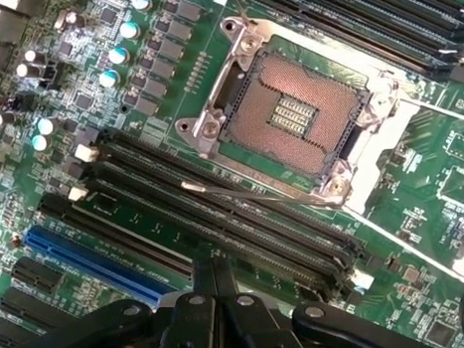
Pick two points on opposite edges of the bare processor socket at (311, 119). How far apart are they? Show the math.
True size ≈ 8.9 cm
Opposite edges: (219, 77), (386, 153)
Size in pixels = √((386 - 219)² + (153 - 77)²) = 183 px
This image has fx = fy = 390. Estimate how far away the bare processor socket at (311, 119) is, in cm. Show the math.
Depth = focal length × true size / size in pixels = 390 × 8.9 / 183 = 19.0 cm
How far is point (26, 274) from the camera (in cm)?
21.0
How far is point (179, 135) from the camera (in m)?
0.20
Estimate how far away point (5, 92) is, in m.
0.21
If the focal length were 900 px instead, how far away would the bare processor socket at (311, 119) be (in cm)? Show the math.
Depth = focal length × true size / size in pixels = 900 × 8.9 / 183 = 43.8 cm
